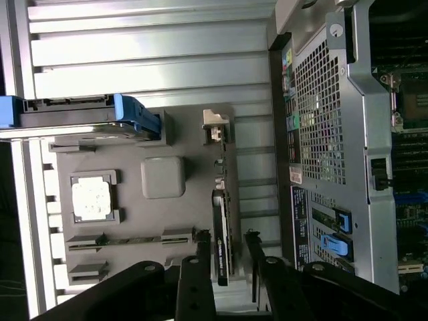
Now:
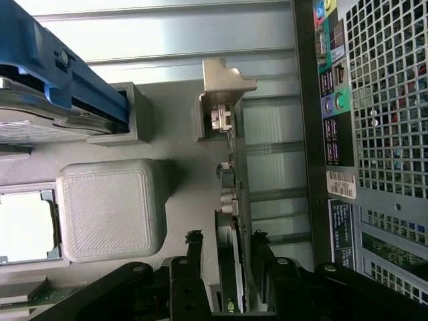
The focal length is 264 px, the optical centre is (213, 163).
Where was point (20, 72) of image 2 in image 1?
[131, 121]
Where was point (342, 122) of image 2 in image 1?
[295, 134]
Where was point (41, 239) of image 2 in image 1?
[103, 206]
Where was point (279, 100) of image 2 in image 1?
[260, 118]
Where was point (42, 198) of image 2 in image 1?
[103, 180]
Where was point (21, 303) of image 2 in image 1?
[91, 245]
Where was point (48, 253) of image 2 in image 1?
[106, 215]
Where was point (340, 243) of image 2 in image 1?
[298, 216]
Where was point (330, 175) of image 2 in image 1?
[291, 169]
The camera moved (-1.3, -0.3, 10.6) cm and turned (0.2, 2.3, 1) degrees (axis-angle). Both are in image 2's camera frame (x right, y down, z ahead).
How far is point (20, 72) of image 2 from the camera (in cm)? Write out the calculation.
In image 1: (131, 121)
Lens distortion: small
With the camera's turn undone = (131, 121) rotated by (-0.2, -2.3, -1) degrees = (119, 123)
Parallax in x = 119 - 20 = 99 px
Pixels from centre = 119 - 213 = -94 px
Depth = (focal length * move right - pixels from centre * move ahead) / parallax = (264 * (-1.3) - (-94) * 10.6) / 99 = (-343.2 - (-996.4)) / 99 = 653.2 / 99 = 6.6 cm
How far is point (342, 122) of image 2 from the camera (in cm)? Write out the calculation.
In image 1: (295, 134)
Lens distortion: small
With the camera's turn undone = (295, 134) rotated by (-0.2, -2.3, -1) degrees = (283, 134)
Parallax in x = 283 - 342 = -59 px
Pixels from centre = 283 - 213 = 70 px
Depth = (focal length * move right - pixels from centre * move ahead) / parallax = (264 * (-1.3) - 70 * 10.6) / (-59) = (-343.2 - 742) / (-59) = -1085.2 / (-59) = 18.4 cm
